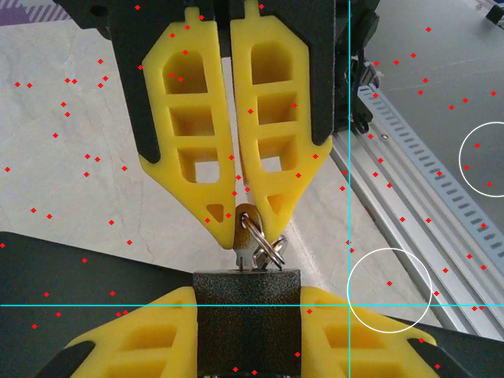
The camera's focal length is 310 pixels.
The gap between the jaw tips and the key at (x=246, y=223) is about 25 mm.
